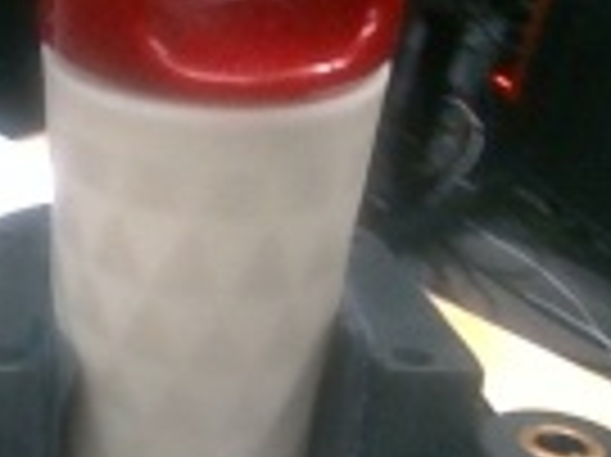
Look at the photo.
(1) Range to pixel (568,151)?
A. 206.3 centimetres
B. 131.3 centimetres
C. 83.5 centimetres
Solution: A.
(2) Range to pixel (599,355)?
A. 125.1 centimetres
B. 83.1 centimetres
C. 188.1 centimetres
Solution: C.
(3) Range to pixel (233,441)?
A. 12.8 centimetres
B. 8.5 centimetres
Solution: B.
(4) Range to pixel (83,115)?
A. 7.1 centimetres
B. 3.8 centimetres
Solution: A.
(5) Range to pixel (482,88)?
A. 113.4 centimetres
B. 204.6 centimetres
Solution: B.
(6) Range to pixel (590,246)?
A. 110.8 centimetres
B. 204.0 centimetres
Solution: B.
